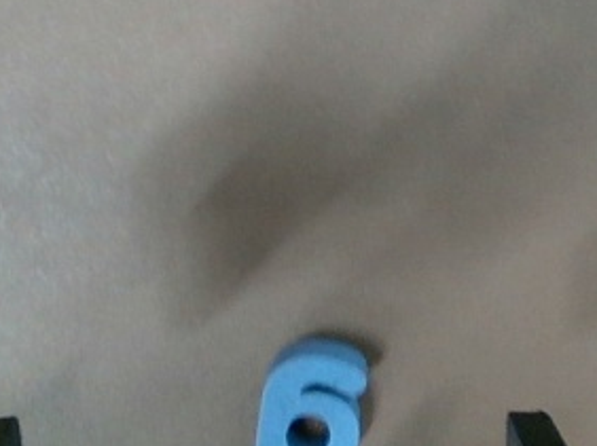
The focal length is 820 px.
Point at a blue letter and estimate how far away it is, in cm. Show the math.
Location: (308, 436)
Edges: (262, 403), (358, 415)
Span in pixels = √((358 − 262)² + (415 − 403)²) = 97 px
Real span ≈ 2.2 cm
Distance from the camera = focal length × real span / span in pixels = 820 × 2.2 / 97 = 18.6 cm
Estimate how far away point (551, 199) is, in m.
0.180
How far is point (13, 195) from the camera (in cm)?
18.5
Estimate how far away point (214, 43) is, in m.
0.175
